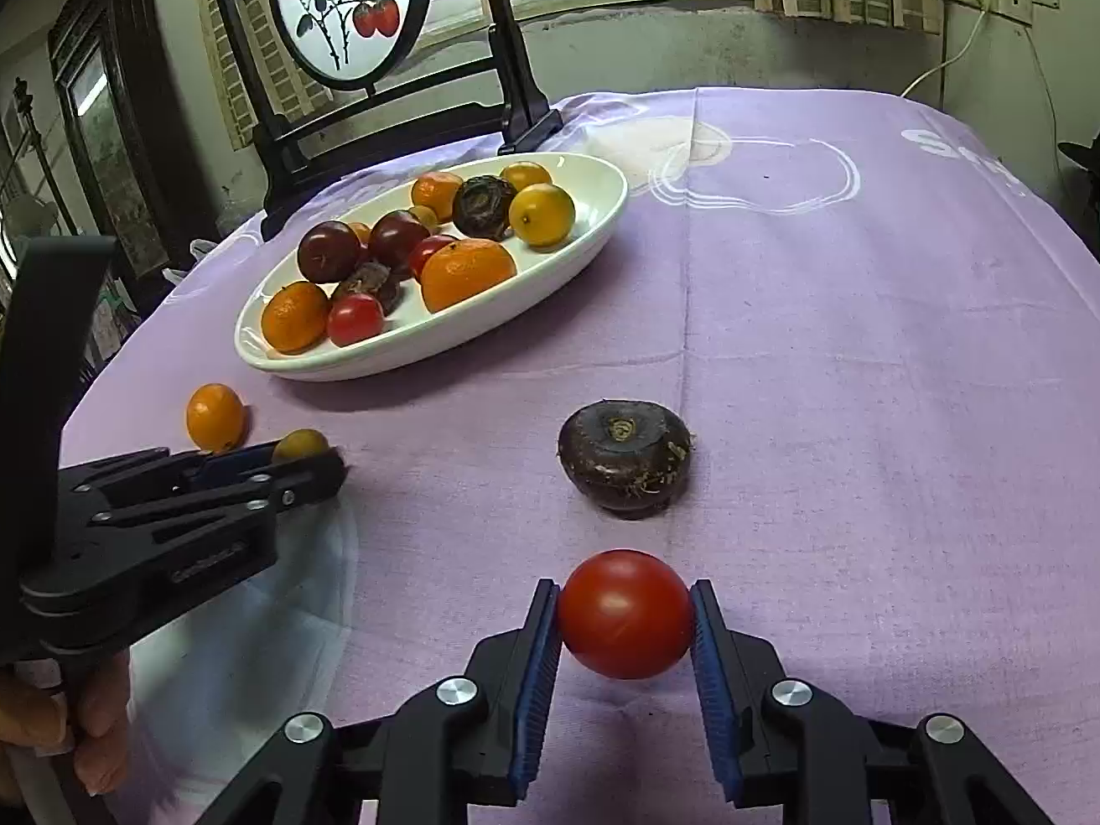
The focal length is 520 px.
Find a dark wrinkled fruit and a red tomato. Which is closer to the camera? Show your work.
Dark wrinkled fruit: pixel (625, 451), depth ≈ 15.5 cm
Red tomato: pixel (625, 610), depth ≈ 10.3 cm
Depths: 10.3 < 15.5
Closer to the camera: red tomato
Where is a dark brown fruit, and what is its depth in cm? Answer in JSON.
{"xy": [331, 251], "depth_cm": 23.6}
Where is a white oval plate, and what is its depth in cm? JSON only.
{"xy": [415, 334], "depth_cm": 18.9}
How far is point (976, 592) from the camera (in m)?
0.121
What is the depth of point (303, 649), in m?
0.146
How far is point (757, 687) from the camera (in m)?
0.080
